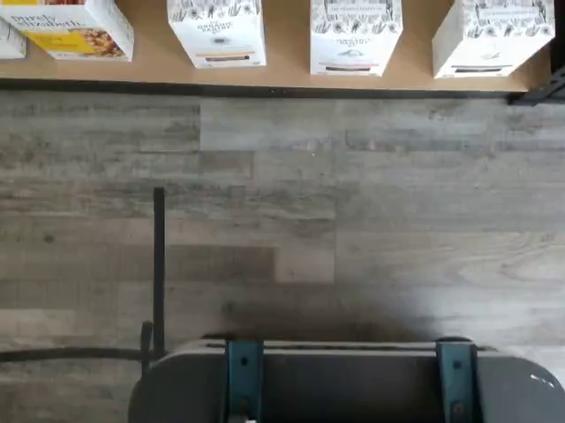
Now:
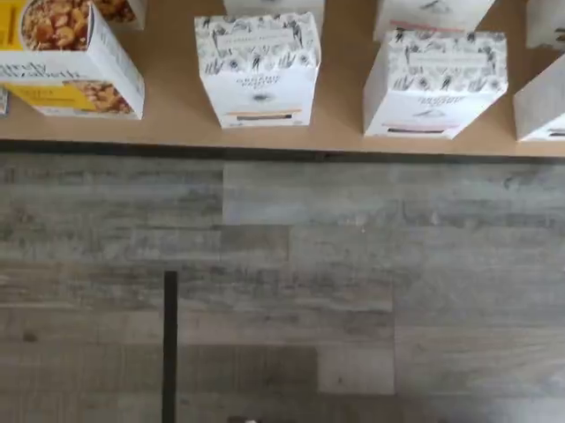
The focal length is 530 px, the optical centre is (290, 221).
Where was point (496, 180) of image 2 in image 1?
[422, 112]
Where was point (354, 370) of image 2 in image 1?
[303, 264]
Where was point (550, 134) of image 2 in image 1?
[455, 71]
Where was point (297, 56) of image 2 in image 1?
[241, 6]
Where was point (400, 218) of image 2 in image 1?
[343, 145]
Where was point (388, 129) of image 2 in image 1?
[326, 68]
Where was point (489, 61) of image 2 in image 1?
[387, 9]
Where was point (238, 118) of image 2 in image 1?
[207, 59]
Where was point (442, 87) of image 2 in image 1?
[352, 30]
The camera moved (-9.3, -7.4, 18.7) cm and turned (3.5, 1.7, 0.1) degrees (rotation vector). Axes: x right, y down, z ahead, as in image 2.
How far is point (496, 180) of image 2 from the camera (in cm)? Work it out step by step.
In image 1: (422, 112)
Lens distortion: small
Without the rotation = (422, 112) rotated by (-3.5, -1.7, -0.1) degrees = (404, 146)
Disparity in x = 404 - 496 = -92 px
Pixels from centre = 404 - 290 = 114 px
Depth = (focal length * move right - pixels from centre * move ahead) / disparity = (530 * (-9.3) - 114 * 18.7) / (-92) = (-4929 - 2131.8) / (-92) = -7060.8 / (-92) = 76.7 cm
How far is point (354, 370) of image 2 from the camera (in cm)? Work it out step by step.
In image 1: (303, 264)
Lens distortion: small
Without the rotation = (303, 264) rotated by (-3.5, -1.7, -0.1) degrees = (287, 297)
Disparity in y = 297 - 370 = -73 px
Pixels from centre = 297 - 221 = 76 px
Depth = (focal length * move down - pixels from centre * move ahead) / disparity = (530 * (-7.4) - 76 * 18.7) / (-73) = (-3922 - 1421.2) / (-73) = -5343.2 / (-73) = 73.2 cm
